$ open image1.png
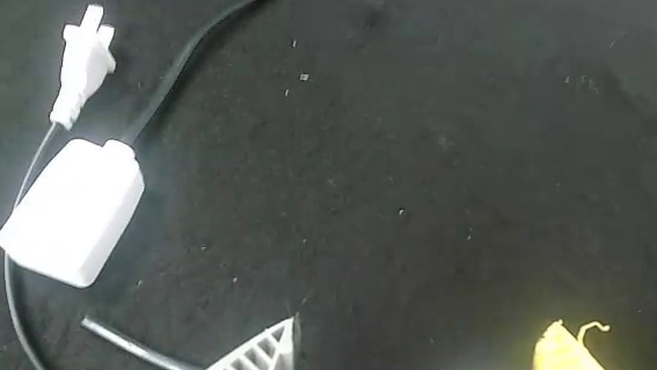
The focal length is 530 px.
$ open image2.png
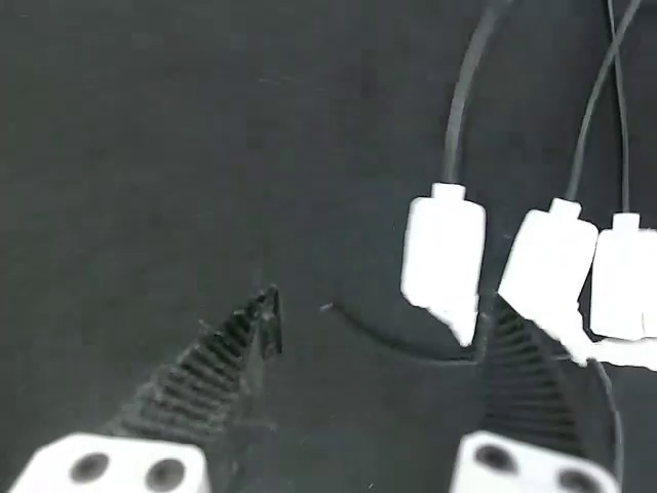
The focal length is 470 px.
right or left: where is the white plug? right
